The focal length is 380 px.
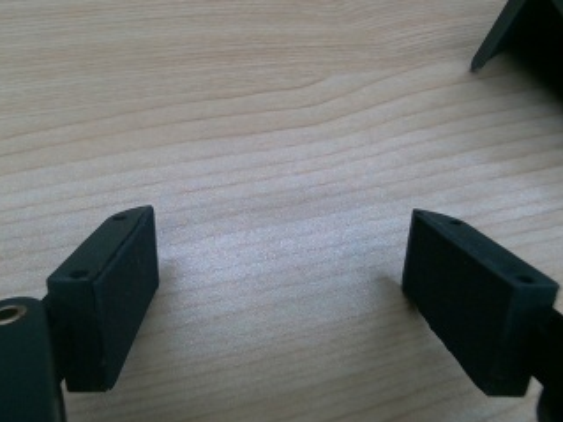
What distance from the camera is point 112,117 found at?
0.131 m

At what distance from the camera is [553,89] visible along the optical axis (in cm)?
15.7

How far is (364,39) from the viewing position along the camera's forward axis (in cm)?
16.3

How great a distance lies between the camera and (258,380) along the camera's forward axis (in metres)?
0.096

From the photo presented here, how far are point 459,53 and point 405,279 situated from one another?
0.348 ft

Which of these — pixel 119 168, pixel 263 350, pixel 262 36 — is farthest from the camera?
pixel 262 36

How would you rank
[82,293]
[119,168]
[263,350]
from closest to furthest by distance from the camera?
[82,293] < [263,350] < [119,168]

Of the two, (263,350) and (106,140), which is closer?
(263,350)

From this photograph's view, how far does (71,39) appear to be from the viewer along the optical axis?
149 mm

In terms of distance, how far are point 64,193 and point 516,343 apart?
121 mm

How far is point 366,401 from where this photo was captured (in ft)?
0.316

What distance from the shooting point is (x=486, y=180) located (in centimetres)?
13.3

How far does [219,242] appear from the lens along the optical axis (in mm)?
113

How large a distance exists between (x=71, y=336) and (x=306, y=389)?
5.9cm

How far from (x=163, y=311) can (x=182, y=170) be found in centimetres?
4.6

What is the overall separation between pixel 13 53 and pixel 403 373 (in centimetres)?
17.7

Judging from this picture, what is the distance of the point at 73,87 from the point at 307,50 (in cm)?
9.3

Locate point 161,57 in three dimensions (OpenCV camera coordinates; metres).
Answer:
(-0.048, -0.061, 0.148)

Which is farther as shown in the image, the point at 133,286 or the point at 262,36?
the point at 262,36

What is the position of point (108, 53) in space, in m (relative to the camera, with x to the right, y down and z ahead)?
(-0.069, -0.063, 0.146)

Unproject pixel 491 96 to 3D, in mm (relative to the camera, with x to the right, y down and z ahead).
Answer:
(79, -44, 153)

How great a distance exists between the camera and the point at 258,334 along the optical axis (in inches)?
3.99

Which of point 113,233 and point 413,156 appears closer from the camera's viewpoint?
point 113,233
